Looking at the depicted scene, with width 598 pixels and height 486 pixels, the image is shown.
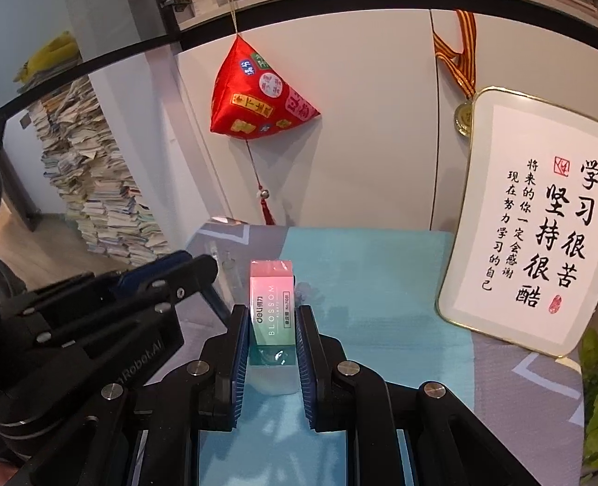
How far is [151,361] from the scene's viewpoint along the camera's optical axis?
8.5 cm

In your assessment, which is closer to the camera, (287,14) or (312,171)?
(287,14)

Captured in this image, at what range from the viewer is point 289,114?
0.464 m

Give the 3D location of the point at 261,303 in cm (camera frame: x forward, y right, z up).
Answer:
(11.9, -1.6, -2.6)

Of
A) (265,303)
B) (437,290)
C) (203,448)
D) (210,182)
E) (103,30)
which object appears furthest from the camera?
(210,182)

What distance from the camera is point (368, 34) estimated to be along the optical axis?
0.378 metres

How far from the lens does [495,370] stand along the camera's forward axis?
220 mm

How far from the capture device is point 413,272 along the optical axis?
0.337 metres

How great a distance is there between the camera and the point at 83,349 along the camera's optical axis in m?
0.068

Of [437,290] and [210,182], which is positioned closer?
[437,290]

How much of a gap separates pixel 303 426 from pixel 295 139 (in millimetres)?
512

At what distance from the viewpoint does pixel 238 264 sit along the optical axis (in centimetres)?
40.3

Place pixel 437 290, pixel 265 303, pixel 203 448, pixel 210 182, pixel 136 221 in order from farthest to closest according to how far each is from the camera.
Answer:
pixel 136 221 > pixel 210 182 > pixel 437 290 > pixel 203 448 > pixel 265 303

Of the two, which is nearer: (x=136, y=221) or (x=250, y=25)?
(x=250, y=25)

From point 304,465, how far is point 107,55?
2.055 feet

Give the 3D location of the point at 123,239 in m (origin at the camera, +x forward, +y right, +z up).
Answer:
(1.148, -0.812, 0.014)

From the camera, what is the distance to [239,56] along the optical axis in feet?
1.339

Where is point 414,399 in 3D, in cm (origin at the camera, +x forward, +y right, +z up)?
(7.2, 3.6, -4.7)

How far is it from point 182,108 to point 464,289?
0.637 m

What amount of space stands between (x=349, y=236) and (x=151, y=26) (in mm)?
575

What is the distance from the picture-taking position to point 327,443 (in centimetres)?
20.9

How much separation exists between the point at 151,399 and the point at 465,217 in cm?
27.7

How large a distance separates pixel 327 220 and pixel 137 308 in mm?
606
